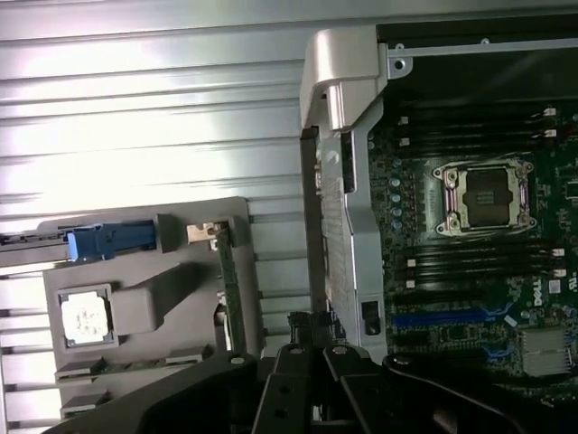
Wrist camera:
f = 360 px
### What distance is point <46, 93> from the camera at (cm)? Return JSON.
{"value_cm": 36.4}

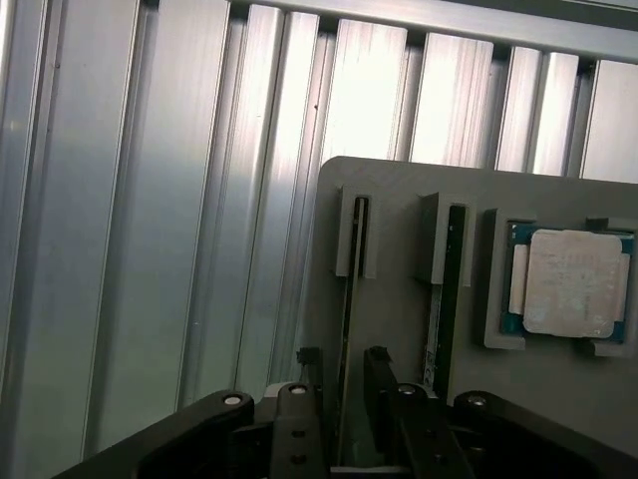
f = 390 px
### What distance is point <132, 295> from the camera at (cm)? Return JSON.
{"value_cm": 17.3}

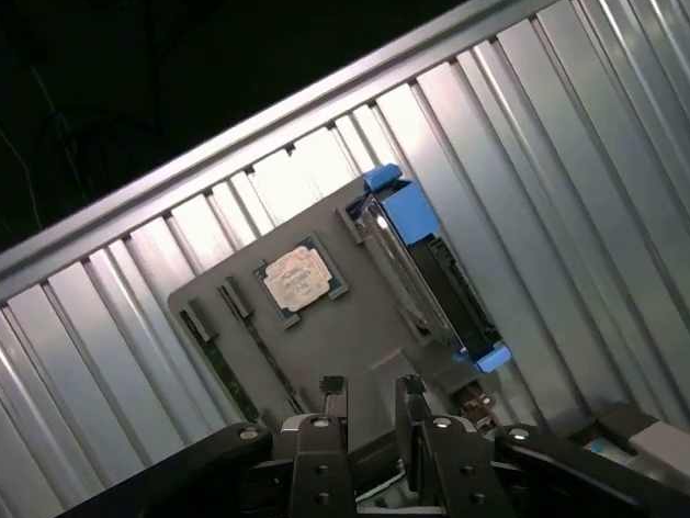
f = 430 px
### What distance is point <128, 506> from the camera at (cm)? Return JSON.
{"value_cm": 7.3}

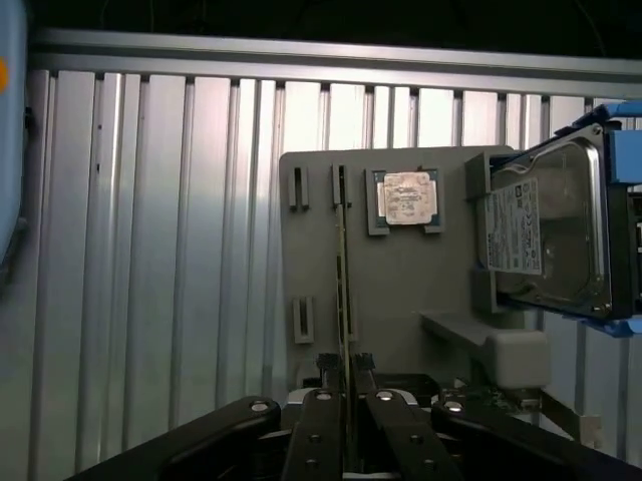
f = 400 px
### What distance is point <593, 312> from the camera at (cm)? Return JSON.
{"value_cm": 20.4}

